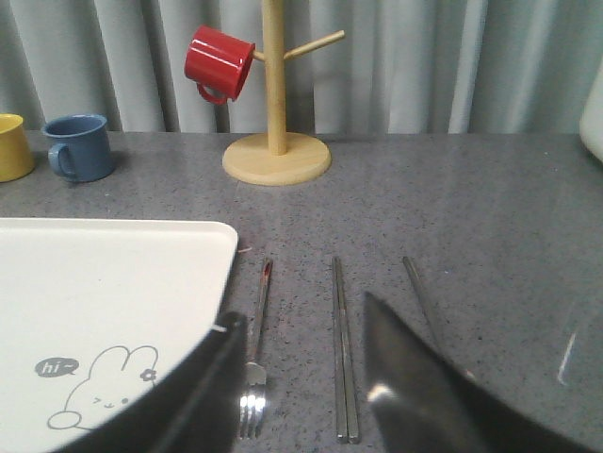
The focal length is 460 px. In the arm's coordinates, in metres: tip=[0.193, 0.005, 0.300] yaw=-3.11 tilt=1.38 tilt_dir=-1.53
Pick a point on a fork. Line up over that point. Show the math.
Fork: at (252, 403)
Where the gripper would land: below the image
Gap right in the image: about -0.049 m
Gap up in the image: about 0.126 m
Image right, in the arm's axes = (cos(yaw), sin(yaw)) = (cos(-3.11), sin(-3.11)) = (-1.000, -0.032)
Image up, in the arm's axes = (-sin(yaw), cos(yaw)) = (0.032, -1.000)
Move = gap right * image right + gap up * image up = -0.049 * (-1.000, -0.032) + 0.126 * (0.032, -1.000) = (0.053, -0.124) m
Target = tip + move = (0.193, 0.005) + (0.053, -0.124) = (0.246, -0.119) m
Distance to move = sqrt(0.053^2 + (-0.124)^2) = 0.135 m
Lined up before the move (within 0.02 m)? 0.135 >= 0.02, so no
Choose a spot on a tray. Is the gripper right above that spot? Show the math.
Tray: at (109, 301)
Where the gripper would land: below the image
Gap right in the image: about -0.181 m
Gap up in the image: about 0.227 m
Image right, in the arm's axes = (cos(yaw), sin(yaw)) = (cos(-3.11), sin(-3.11)) = (-1.000, -0.032)
Image up, in the arm's axes = (-sin(yaw), cos(yaw)) = (0.032, -1.000)
Move = gap right * image right + gap up * image up = -0.181 * (-1.000, -0.032) + 0.227 * (0.032, -1.000) = (0.188, -0.221) m
Target = tip + move = (0.193, 0.005) + (0.188, -0.221) = (0.381, -0.216) m
Distance to move = sqrt(0.188^2 + (-0.221)^2) = 0.290 m
Lined up (within 0.02 m)? 0.290 >= 0.02, so no
